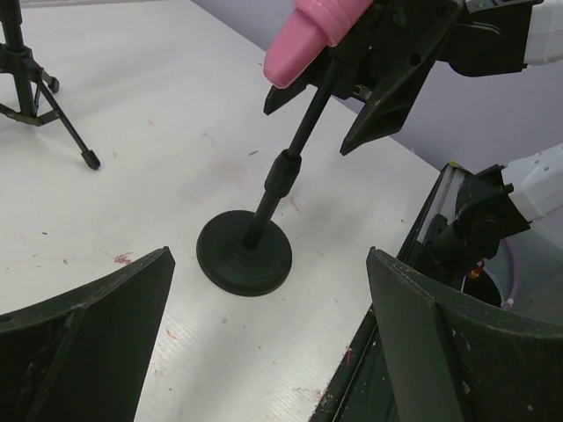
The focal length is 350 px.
**Question:** The pink microphone, left or right of the fingertips, and how much? Tell me briefly.
**Answer:** Roughly 0.9 in to the right for the pink microphone.

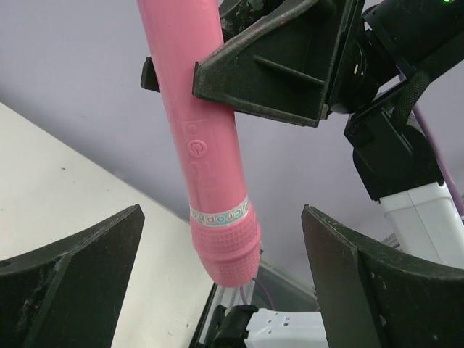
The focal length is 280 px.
**Question:** The pink microphone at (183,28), left or right of the fingertips, and how much? Tell me briefly.
**Answer:** Roughly 0.5 in to the left for the pink microphone.

